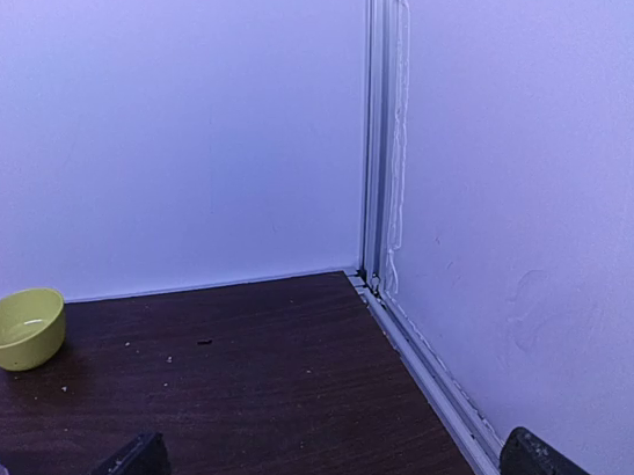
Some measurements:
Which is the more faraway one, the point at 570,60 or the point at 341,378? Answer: the point at 341,378
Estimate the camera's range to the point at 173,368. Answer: Roughly 34.4 cm from the viewpoint.
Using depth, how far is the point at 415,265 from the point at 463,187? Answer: My estimate is 14.1 cm.
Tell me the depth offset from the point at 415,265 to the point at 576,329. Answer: Something like -24.3 cm.
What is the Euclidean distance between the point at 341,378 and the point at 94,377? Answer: Best guess: 23.9 cm.
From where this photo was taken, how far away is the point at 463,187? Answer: Close to 34.5 cm.
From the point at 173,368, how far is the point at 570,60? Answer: Close to 40.7 cm.
